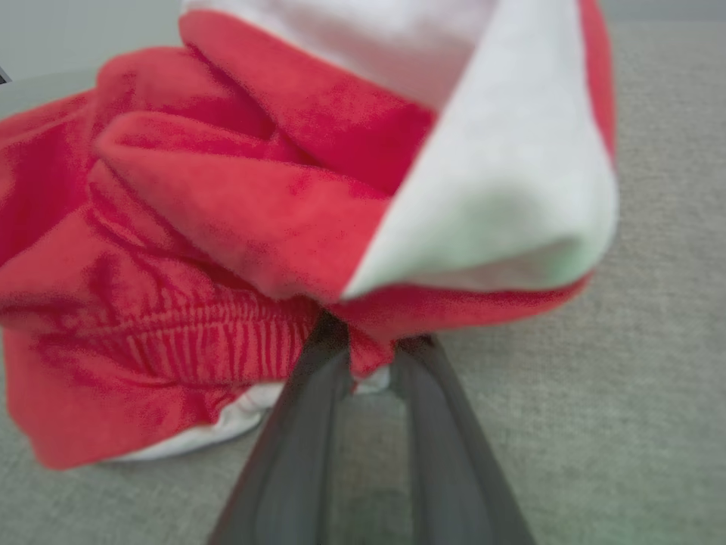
Operator: Tell me the distance between the camera and point x=187, y=345.
1) 8.9 cm
2) 15.5 cm
3) 5.1 cm
Robot: 1) 8.9 cm
Operator: What's the range from the camera to point x=680, y=424?
1) 7.3 cm
2) 2.8 cm
3) 4.5 cm
Robot: 1) 7.3 cm
Operator: Point x=634, y=260 and point x=323, y=399: which one is nearer to the camera?
1) point x=323, y=399
2) point x=634, y=260
Robot: 1) point x=323, y=399
Operator: Please compute the straight-line distance between point x=187, y=345 and point x=634, y=260.
1) 6.1 cm
2) 3.2 cm
3) 11.8 cm
4) 22.6 cm
Robot: 3) 11.8 cm
